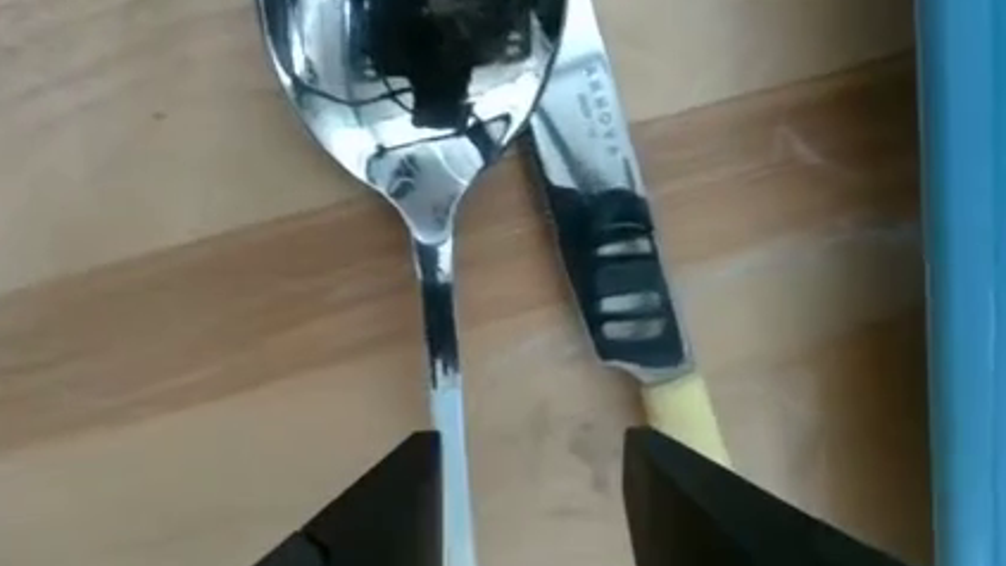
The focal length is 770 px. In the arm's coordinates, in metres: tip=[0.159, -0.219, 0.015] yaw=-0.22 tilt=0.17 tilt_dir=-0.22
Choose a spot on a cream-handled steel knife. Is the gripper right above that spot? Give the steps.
Cream-handled steel knife: at (583, 160)
Spot straight below the gripper: (487, 376)
Gap right in the image ≈ 0.014 m
Gap up in the image ≈ 0.038 m
Image right, in the arm's axes = (cos(yaw), sin(yaw)) = (cos(-0.22), sin(-0.22)) = (0.976, -0.218)
Image up, in the arm's axes = (-sin(yaw), cos(yaw)) = (0.218, 0.976)
Move = gap right × image right + gap up × image up = 0.014 × (0.976, -0.218) + 0.038 × (0.218, 0.976) = (0.022, 0.034) m
New position = tip + move = (0.159, -0.219) + (0.022, 0.034) = (0.181, -0.185) m
Distance to move = √(0.022² + 0.034²) = 0.040 m
Lined up (within 0.02 m)? 0.040 ≥ 0.02, so no
